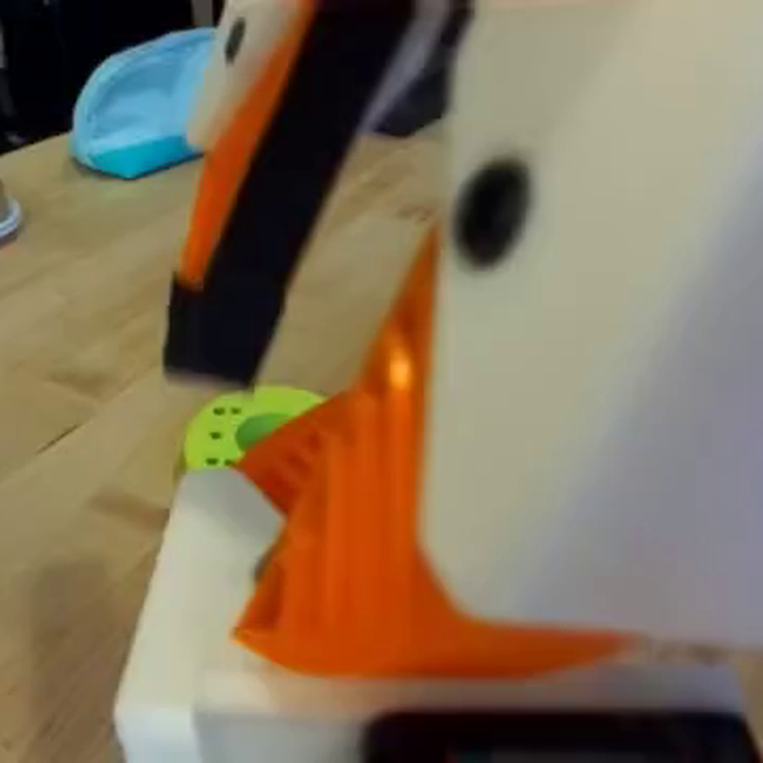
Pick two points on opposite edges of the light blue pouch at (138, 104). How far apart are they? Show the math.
True size ≈ 11.4 cm
Edges: (128, 177), (147, 43)
Apparent size = √((147 - 128)² + (177 - 43)²) = 135 px
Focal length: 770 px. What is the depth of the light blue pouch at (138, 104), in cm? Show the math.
Depth = focal length × true size / apparent size = 770 × 11.4 / 135 = 65.0 cm
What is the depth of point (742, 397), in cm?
7.0
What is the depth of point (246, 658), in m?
0.096
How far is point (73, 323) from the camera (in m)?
0.493
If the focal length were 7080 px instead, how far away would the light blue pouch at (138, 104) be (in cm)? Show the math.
Depth = focal length × true size / apparent size = 7080 × 11.4 / 135 = 597.9 cm
